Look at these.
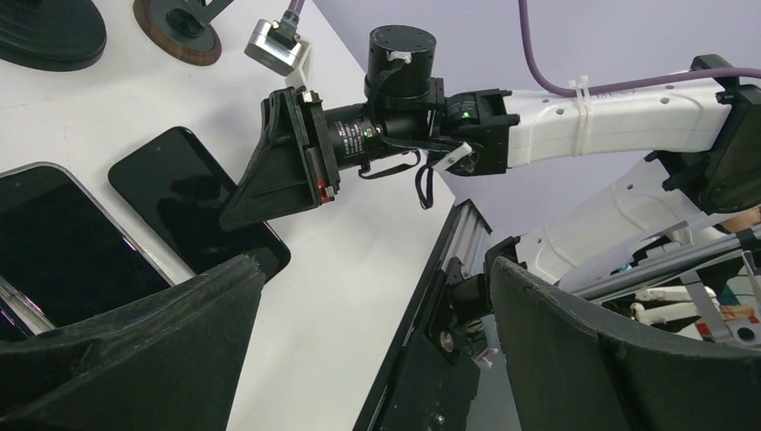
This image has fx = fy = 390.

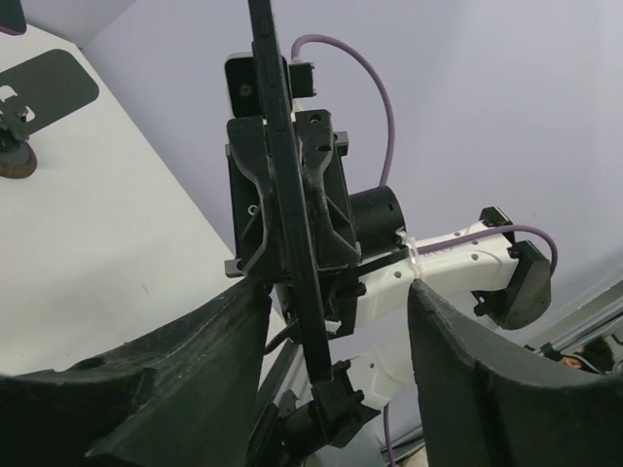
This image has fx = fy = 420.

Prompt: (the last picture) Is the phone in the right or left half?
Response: left

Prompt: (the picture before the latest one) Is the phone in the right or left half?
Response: left

